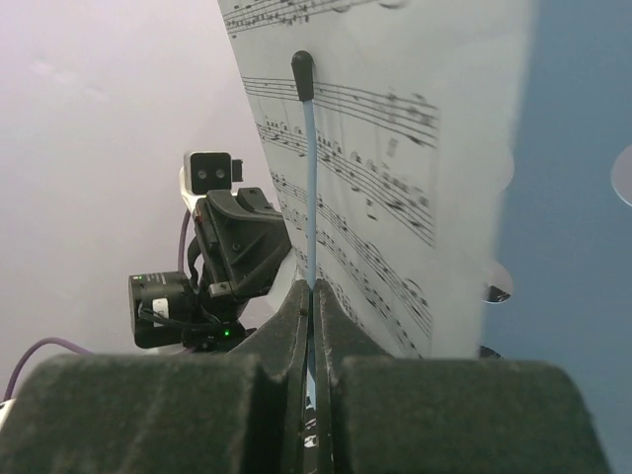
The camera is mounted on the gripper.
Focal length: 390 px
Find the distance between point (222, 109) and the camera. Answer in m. ~0.629 m
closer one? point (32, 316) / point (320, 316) point (320, 316)
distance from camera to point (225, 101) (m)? ~0.628 m
